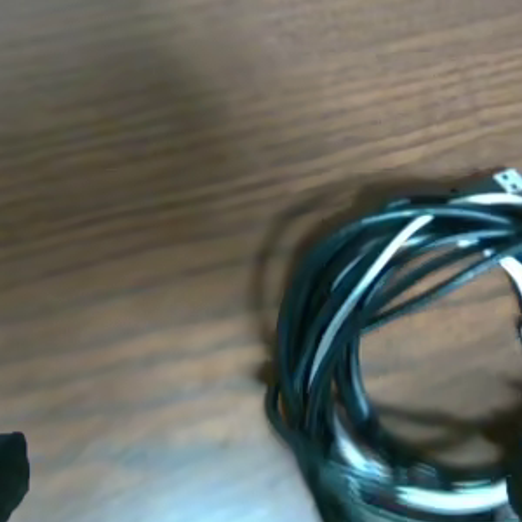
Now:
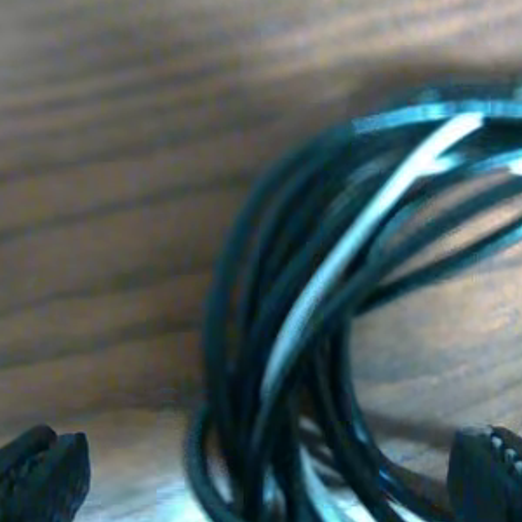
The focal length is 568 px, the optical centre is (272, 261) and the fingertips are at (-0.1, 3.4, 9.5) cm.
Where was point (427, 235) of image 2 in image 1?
[404, 285]
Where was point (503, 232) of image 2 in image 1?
[449, 283]
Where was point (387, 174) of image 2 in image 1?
[380, 250]
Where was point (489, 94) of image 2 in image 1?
[437, 202]
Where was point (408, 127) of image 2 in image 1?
[392, 221]
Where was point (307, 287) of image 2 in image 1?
[334, 318]
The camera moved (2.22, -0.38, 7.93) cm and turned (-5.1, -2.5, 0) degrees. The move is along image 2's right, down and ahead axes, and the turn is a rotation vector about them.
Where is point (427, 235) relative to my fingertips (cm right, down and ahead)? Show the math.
Match in image 1: (404, 285)
Lens distortion: small
With the camera's turn undone = (404, 285) rotated by (5.1, 2.5, 0) degrees = (430, 234)
Shift in x = 430 - 427 = 3 px, too small to triangulate
Depth by eye ≈ 12.9 cm
Right of the camera = (x - centre x) × depth / focal length = (427 - 272) × 12.9 / 568 = 3.5 cm
Down from the camera = (y - centre y) × depth / focal length = (235 - 261) × 12.9 / 568 = -0.6 cm
From the fingertips = (right, down, depth) - fingertips = (3.5, -0.6, 12.9) - (-0.1, 3.4, 9.5) = (3.6, -4.0, 3.4) cm
Would the fingertips close on that exact spot? no
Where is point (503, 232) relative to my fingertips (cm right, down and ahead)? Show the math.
Match in image 1: (449, 283)
Lens distortion: small
With the camera's turn undone = (449, 283) rotated by (5.1, 2.5, 0) degrees = (477, 232)
Shift in x = 477 - 503 = -26 px
Pixels from centre = 477 - 272 = 205 px
Depth = (focal length × move right - pixels from centre × move ahead) / shift = (568 × 2.22 - 205 × 7.93) / (-26) = (1260.96 - 1625.65) / (-26) = -364.69 / (-26) = 14.0 cm
Right of the camera = (x - centre x) × depth / focal length = (503 - 272) × 14.0 / 568 = 5.7 cm
Down from the camera = (y - centre y) × depth / focal length = (232 - 261) × 14.0 / 568 = -0.7 cm
From the fingertips = (right, down, depth) - fingertips = (5.7, -0.7, 14.0) - (-0.1, 3.4, 9.5) = (5.8, -4.1, 4.5) cm
Would the fingertips close on that exact spot? no
